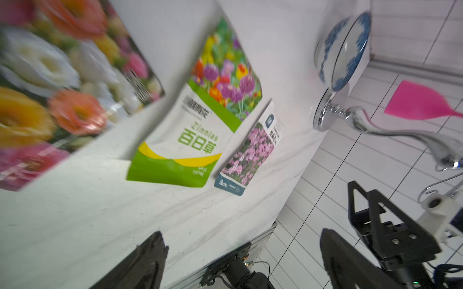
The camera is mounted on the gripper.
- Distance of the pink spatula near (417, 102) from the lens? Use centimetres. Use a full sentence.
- The z-distance from the camera to the pink spatula near (417, 102) is 36.6 cm.
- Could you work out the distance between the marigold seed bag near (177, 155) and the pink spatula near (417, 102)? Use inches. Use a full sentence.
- The estimated distance from the pink spatula near (417, 102) to the marigold seed bag near (177, 155) is 20.5 in.
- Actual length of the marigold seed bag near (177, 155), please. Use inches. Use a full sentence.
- Lengthwise, the marigold seed bag near (177, 155) comes in at around 7.0 in.
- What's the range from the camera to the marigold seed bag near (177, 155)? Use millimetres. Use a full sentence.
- The range from the camera to the marigold seed bag near (177, 155) is 197 mm.
